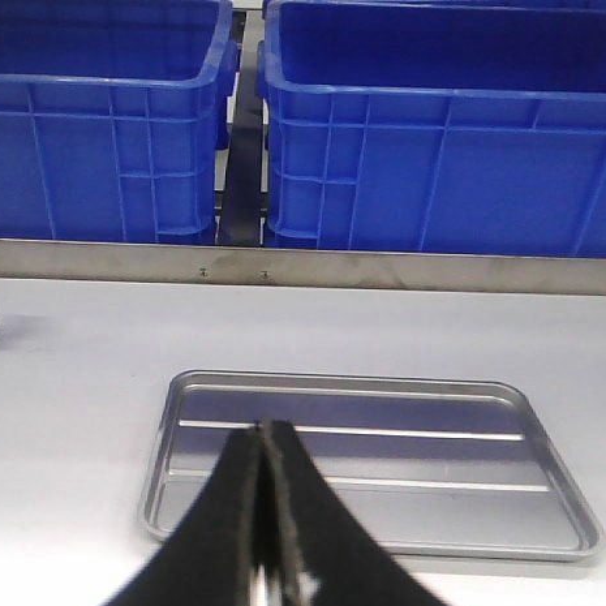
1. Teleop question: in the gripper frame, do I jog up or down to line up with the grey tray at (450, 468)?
down
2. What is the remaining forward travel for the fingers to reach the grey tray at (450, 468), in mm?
approx. 220 millimetres
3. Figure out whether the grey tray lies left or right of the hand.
right
